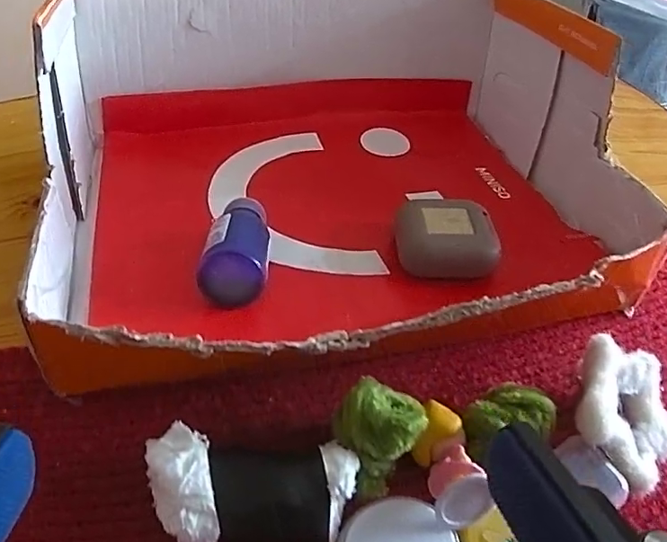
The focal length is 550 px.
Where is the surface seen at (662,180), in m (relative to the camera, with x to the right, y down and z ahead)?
(0.267, -0.071, 0.384)

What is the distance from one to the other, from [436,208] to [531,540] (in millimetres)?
194

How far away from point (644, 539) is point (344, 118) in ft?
1.072

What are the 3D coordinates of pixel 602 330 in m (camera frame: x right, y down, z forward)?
(0.130, 0.028, 0.242)

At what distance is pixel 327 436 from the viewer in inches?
7.36

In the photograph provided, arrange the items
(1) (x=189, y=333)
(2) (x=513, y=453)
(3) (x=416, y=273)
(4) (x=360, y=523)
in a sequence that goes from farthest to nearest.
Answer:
1. (3) (x=416, y=273)
2. (1) (x=189, y=333)
3. (4) (x=360, y=523)
4. (2) (x=513, y=453)

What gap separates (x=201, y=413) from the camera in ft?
0.616

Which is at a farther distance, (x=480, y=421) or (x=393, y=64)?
(x=393, y=64)

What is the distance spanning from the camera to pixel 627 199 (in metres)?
0.253

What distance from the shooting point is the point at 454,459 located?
0.163 metres

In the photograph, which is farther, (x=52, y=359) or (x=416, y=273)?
(x=416, y=273)

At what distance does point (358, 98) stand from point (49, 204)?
22.6 centimetres

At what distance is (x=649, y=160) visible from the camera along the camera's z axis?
1.339ft

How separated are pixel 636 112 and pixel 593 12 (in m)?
0.388

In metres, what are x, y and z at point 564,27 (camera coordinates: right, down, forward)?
(0.134, -0.135, 0.271)

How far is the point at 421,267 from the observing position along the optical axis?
0.244m

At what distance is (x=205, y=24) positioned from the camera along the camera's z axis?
0.988 ft

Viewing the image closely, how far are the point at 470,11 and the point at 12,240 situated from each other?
0.318 metres

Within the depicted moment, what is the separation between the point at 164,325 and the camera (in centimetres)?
21.0

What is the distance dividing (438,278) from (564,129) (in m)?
0.131

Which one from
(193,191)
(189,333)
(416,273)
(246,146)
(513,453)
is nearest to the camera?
(513,453)

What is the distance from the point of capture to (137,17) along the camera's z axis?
0.282 metres

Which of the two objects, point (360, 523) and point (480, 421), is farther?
point (480, 421)
